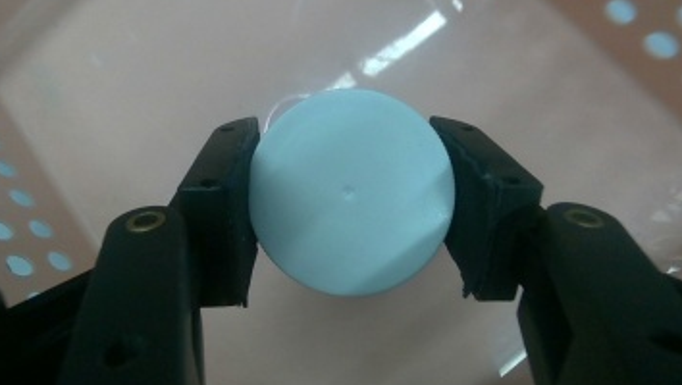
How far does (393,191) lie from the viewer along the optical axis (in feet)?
0.23

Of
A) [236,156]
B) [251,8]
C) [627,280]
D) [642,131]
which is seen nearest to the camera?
[627,280]

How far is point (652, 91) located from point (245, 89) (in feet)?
0.46

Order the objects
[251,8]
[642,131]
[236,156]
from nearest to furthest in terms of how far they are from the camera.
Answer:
[236,156] → [642,131] → [251,8]

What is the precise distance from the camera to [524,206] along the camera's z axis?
0.07 metres

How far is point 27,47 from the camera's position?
7.06 inches

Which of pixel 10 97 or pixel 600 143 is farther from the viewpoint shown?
pixel 10 97

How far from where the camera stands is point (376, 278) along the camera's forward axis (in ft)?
0.23

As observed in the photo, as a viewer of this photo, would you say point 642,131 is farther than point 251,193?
Yes

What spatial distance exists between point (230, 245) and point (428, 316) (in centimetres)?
9.8

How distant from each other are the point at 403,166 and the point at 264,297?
0.10m

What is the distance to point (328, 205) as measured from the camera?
0.231ft

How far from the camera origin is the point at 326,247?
2.80 inches

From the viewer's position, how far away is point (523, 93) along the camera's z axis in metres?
0.15

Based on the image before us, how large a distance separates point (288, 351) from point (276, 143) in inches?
4.07

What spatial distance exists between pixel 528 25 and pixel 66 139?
0.19 m

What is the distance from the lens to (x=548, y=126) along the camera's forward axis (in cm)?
14.6

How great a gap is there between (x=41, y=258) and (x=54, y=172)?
0.05 m

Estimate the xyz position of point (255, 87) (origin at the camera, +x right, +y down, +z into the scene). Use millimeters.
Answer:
(-34, -42, 163)

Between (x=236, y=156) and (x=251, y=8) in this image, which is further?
(x=251, y=8)

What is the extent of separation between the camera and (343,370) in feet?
0.49

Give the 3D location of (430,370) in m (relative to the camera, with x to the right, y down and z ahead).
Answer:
(0.030, 0.060, 0.144)

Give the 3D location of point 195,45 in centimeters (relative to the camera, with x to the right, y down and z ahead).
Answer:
(-6.0, -6.1, 16.8)
